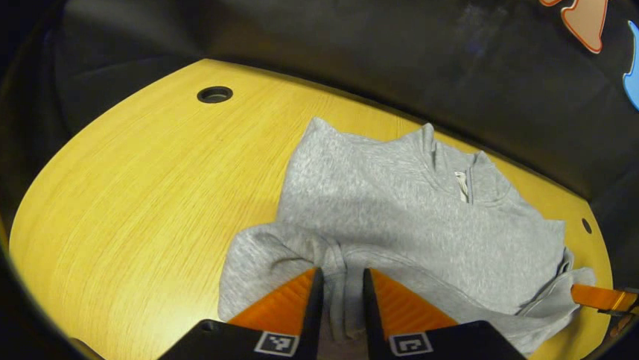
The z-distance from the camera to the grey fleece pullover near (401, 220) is 20.8 cm.
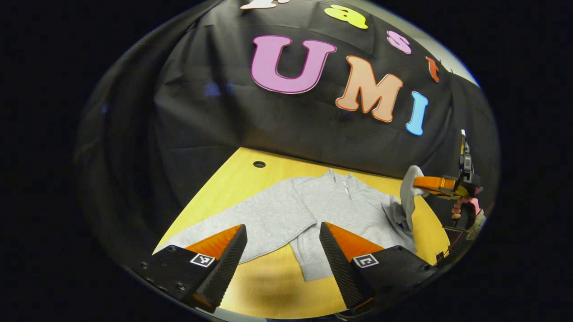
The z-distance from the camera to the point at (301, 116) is 56.7 cm.
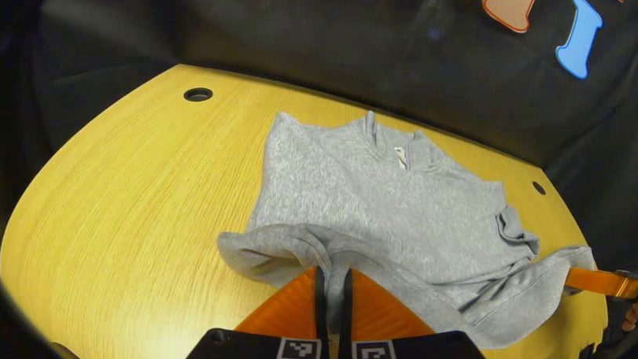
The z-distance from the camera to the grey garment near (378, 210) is 26.7 cm.
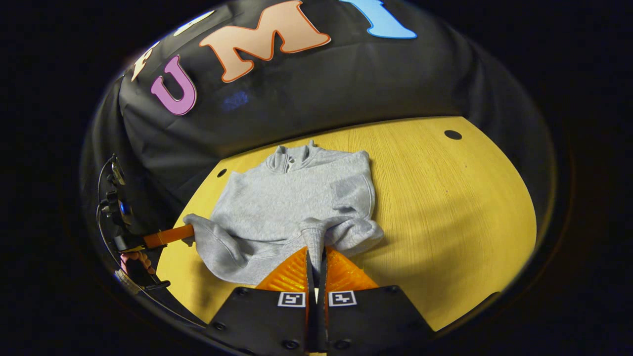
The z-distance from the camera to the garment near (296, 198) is 30.4 cm.
